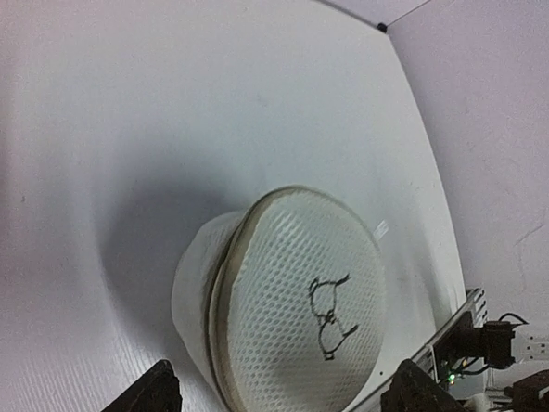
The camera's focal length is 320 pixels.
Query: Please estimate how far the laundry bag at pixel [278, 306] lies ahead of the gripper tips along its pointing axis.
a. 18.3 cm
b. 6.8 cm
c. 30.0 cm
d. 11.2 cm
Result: b. 6.8 cm
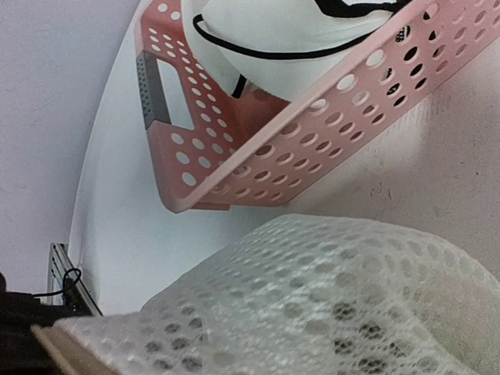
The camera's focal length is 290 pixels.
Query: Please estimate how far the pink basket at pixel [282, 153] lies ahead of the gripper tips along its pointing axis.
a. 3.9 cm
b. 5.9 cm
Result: b. 5.9 cm
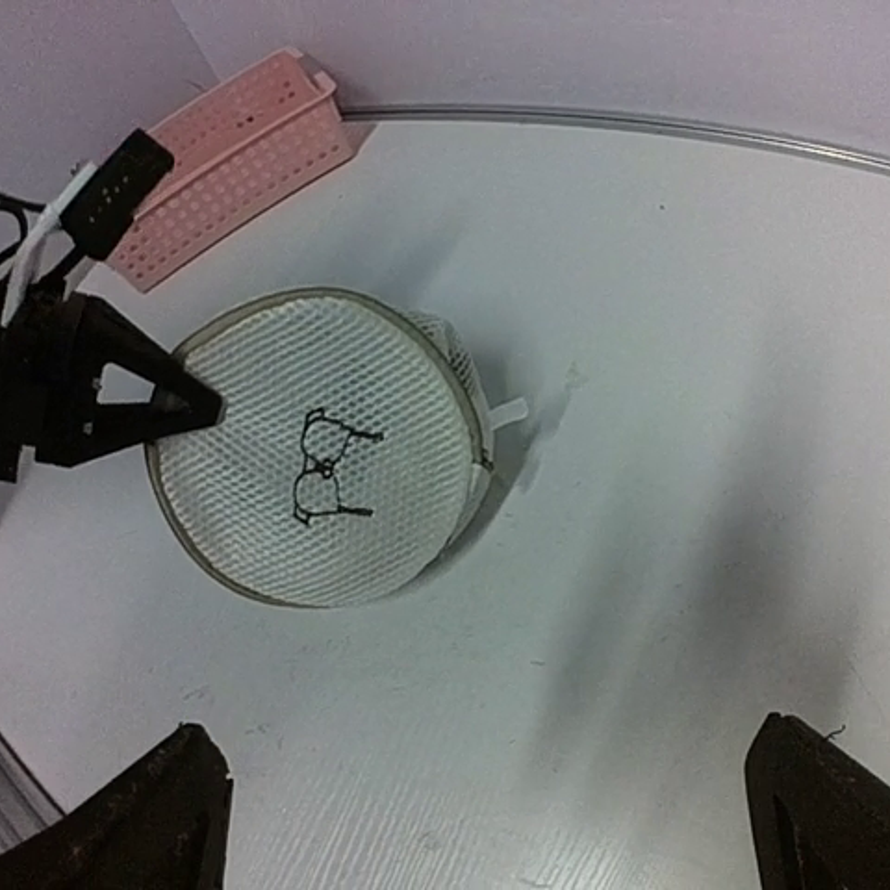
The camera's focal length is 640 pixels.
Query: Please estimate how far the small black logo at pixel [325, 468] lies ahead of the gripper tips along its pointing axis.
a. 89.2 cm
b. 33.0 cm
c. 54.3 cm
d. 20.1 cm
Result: d. 20.1 cm
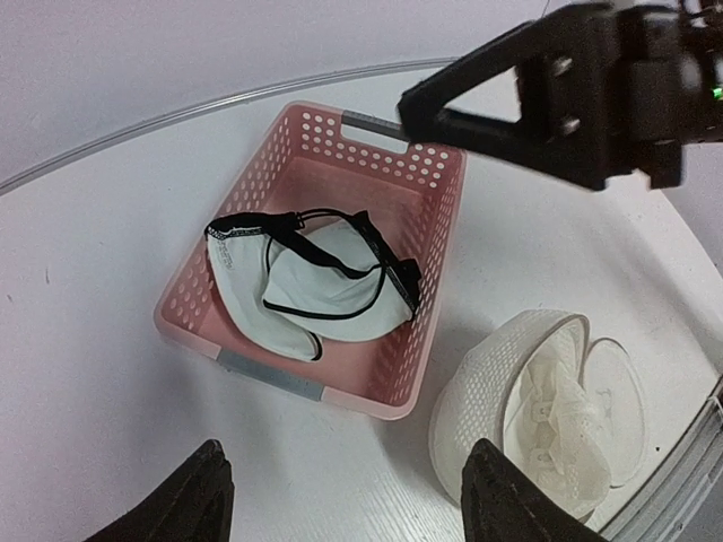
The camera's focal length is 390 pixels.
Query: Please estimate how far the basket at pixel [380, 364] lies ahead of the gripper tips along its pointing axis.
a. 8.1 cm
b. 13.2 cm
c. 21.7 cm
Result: c. 21.7 cm
